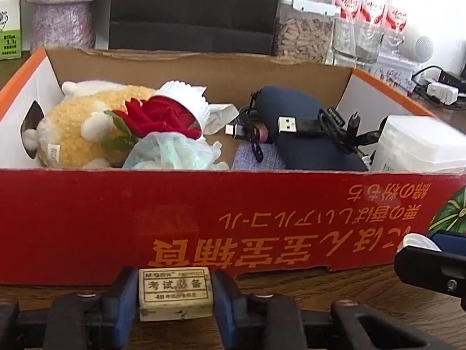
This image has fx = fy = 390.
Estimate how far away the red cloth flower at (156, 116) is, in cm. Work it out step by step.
True span ~ 4.4 cm
Edges: (118, 116), (194, 117)
Span in the image = sqrt((194 - 118)**2 + (117 - 116)**2) = 76 px
Distance = focal length * true span / span in the image = 390 * 4.4 / 76 = 22.6 cm
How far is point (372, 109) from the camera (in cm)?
34.3
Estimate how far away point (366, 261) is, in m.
0.206
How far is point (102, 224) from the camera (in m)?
0.161
